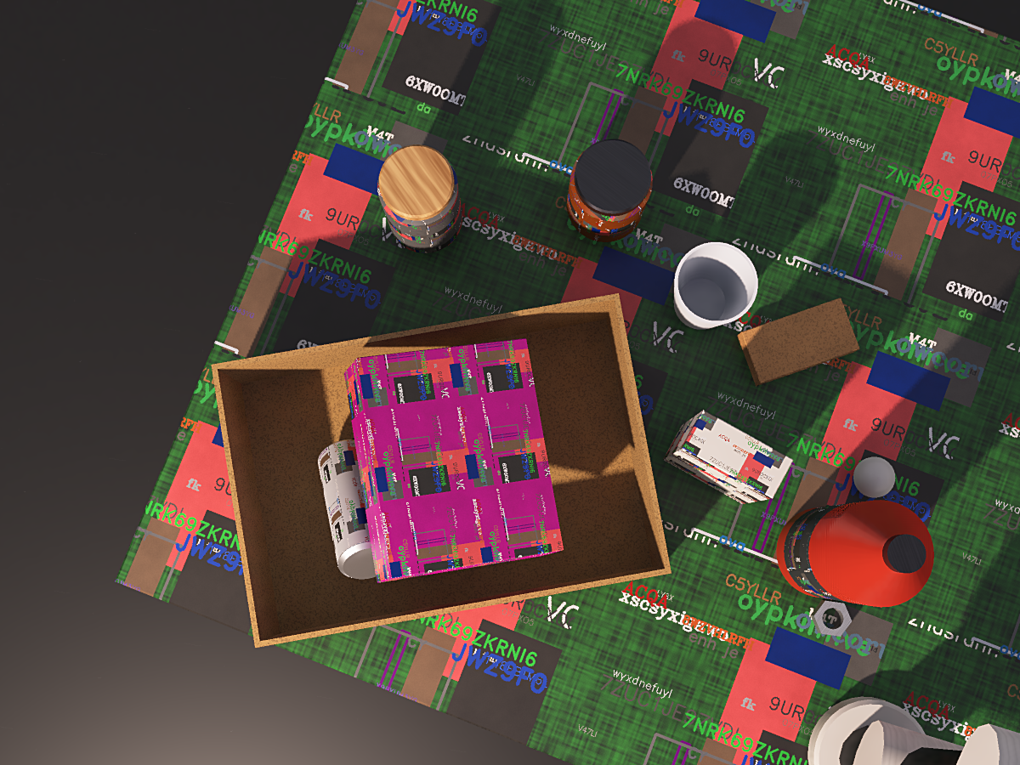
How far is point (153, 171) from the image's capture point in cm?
219.9

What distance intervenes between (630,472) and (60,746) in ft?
3.650

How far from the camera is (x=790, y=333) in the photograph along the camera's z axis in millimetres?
1424

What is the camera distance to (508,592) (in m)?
1.419

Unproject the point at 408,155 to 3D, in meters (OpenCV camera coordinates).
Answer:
(-0.092, -0.206, 1.316)

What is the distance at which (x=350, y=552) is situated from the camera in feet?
4.271

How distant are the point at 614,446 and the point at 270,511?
0.346m

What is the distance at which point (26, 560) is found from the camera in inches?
83.95

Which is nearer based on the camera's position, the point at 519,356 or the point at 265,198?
the point at 519,356

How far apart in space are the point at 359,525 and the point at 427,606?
14.8 centimetres

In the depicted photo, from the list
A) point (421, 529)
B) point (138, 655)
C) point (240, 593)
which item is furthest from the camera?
point (138, 655)

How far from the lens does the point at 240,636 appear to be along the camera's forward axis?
212.0 cm

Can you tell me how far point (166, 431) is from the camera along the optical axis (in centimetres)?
215.4

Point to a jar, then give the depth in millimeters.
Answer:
(421, 198), 1311 millimeters

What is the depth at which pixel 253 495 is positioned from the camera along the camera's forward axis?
4.599 ft

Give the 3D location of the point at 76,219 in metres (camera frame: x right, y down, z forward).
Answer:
(-0.656, -0.246, 2.190)

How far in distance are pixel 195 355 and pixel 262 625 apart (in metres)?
0.915

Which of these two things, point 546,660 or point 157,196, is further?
point 157,196

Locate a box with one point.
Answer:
[451, 458]
